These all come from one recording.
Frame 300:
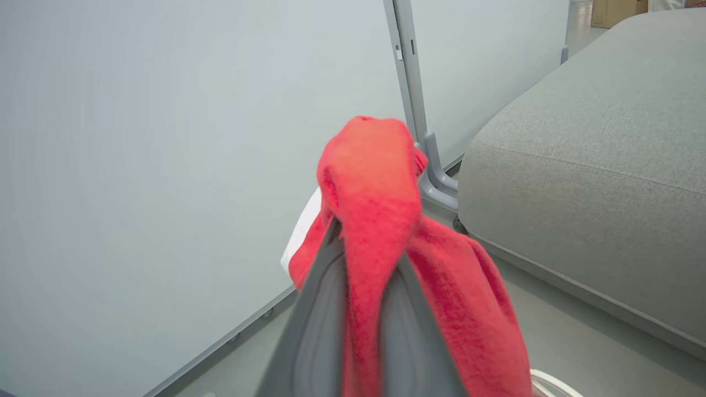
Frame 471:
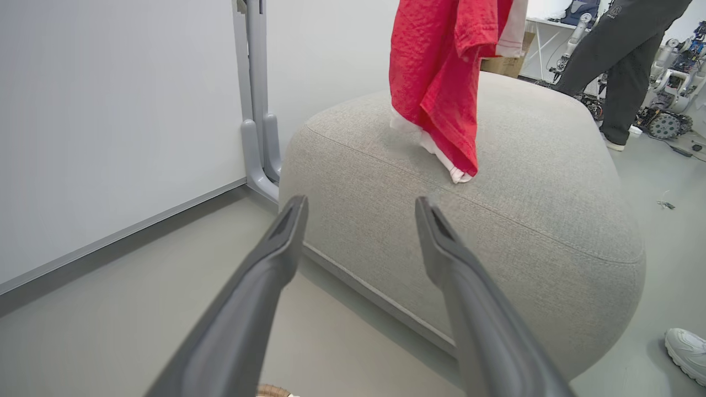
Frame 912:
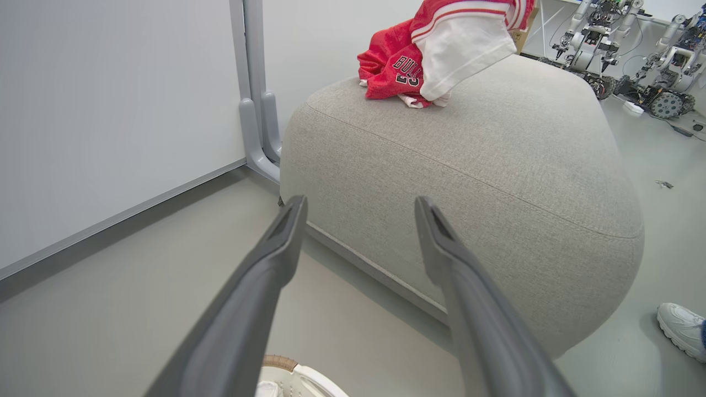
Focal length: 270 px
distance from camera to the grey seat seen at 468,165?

13.7 in.

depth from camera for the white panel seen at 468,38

13.1 in.

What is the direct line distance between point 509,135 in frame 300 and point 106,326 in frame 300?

32.2 in.

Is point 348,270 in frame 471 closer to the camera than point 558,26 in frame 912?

Yes.

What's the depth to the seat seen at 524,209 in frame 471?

12.7 in.

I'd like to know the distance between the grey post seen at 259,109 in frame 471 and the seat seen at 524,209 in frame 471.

24.2 in.

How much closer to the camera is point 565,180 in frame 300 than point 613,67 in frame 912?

86.0 in.

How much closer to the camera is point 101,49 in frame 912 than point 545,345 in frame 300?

4.3 in.

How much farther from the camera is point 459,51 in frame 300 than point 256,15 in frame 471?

8.4 in.

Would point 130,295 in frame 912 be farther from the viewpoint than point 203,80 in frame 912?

No.

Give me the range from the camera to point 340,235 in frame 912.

18.9 in.

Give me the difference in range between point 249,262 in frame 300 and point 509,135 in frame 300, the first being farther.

3.8 in.

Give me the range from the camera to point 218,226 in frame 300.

20.8 in.

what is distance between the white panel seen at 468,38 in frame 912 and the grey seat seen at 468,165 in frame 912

6.2 in.

